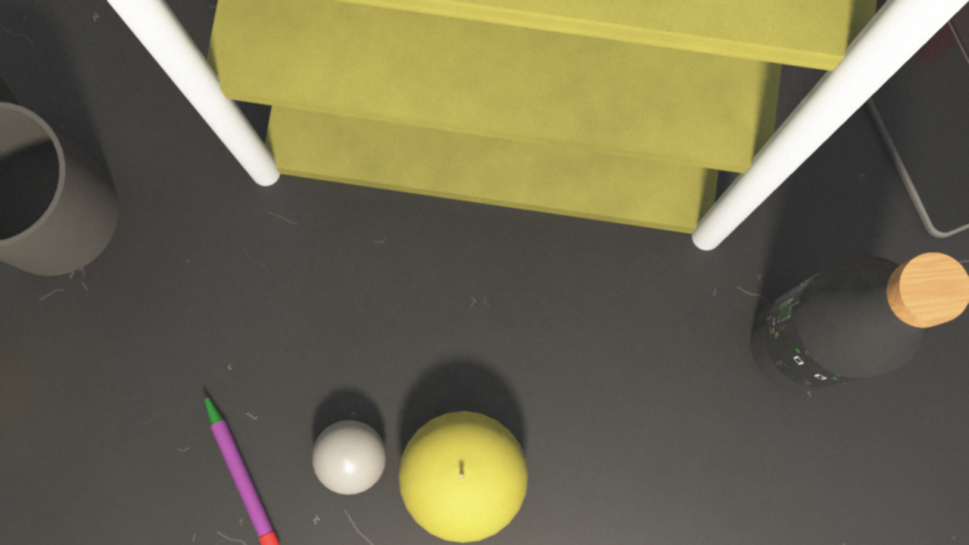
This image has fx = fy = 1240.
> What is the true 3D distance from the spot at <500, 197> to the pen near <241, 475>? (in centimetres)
22.6
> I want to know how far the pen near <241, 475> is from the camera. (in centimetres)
73.0
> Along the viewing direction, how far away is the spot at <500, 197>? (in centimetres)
74.9
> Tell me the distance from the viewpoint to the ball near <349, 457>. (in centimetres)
69.9
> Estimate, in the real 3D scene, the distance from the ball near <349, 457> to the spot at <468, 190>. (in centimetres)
17.6
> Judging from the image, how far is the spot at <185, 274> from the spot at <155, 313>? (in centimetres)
3.0
